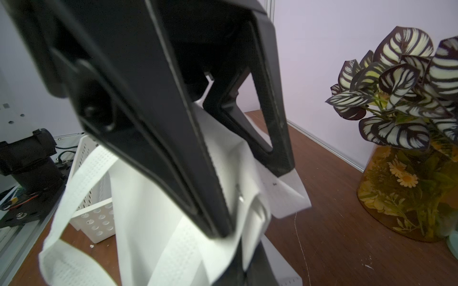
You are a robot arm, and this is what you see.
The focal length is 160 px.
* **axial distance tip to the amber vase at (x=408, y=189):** 143 millimeters
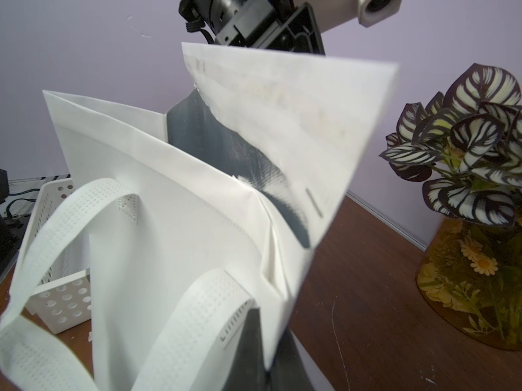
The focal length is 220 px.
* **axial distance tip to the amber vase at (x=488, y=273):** 135 millimeters
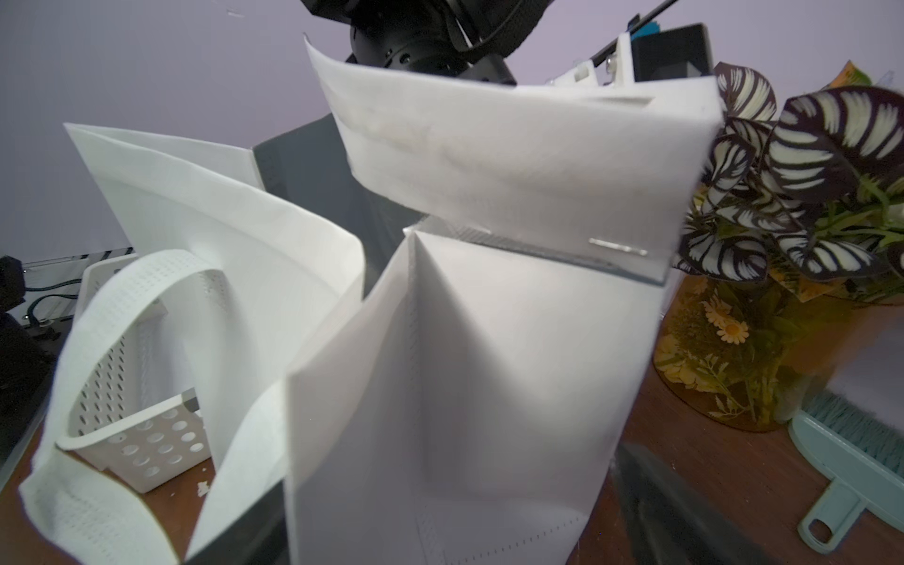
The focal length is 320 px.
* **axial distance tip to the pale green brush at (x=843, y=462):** 134 millimeters
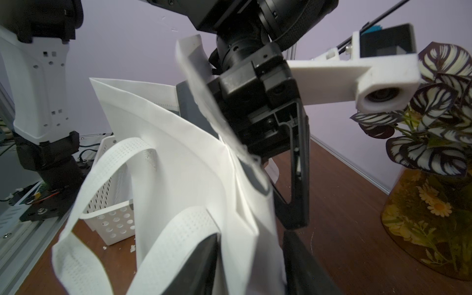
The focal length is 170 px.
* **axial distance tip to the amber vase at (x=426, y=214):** 128 millimeters
